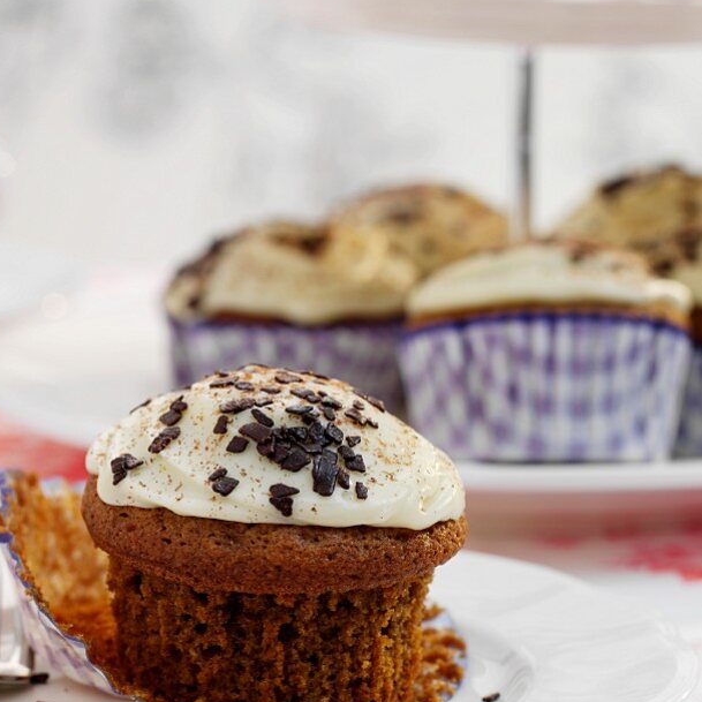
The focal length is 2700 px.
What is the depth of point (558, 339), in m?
0.68
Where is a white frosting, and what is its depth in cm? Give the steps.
Pixel: (204, 452)
Edge pixels: (92, 447), (460, 480)
Span in the image = √((460 − 92)² + (480 − 447)²) = 369 px
Physical span ≈ 7.1 cm
Depth = focal length × physical span / span in the image = 2700 × 7.1 / 369 = 52.0 cm
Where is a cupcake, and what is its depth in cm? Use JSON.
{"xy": [269, 552], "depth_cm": 50.8}
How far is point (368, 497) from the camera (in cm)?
51.3
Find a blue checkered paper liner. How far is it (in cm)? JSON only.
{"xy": [75, 647], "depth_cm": 51.8}
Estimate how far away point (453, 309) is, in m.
0.70
